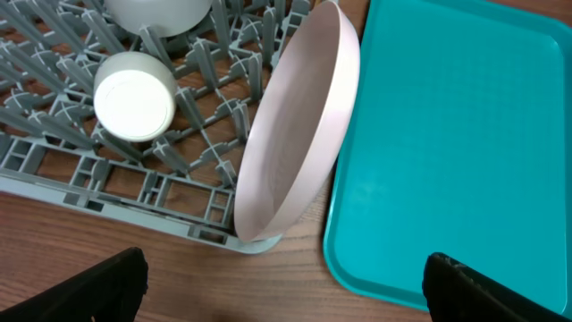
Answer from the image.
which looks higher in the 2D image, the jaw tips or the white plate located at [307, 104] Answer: The white plate located at [307, 104]
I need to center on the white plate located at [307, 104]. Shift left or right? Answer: Right
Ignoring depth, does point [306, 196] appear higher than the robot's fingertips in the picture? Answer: Yes
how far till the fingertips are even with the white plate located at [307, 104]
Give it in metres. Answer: 0.168m
